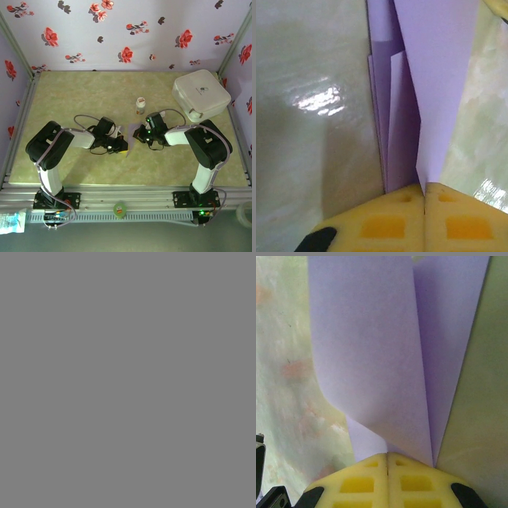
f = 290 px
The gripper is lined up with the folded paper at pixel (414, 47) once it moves 0 inches left and 2 inches up.
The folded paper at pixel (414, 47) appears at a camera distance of 3 inches.
